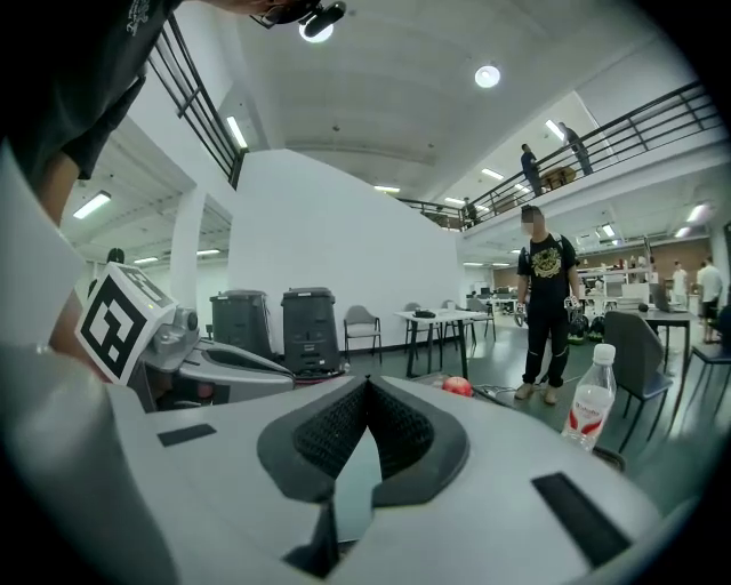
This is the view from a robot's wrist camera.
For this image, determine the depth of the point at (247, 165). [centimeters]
approximately 226.2 centimeters
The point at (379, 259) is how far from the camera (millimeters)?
approximately 2681 millimeters
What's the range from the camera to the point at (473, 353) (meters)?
approximately 2.282 meters
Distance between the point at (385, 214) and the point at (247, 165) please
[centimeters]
approximately 262.7 centimeters
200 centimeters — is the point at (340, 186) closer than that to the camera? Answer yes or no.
no
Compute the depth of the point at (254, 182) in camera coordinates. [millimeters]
approximately 2280 millimeters
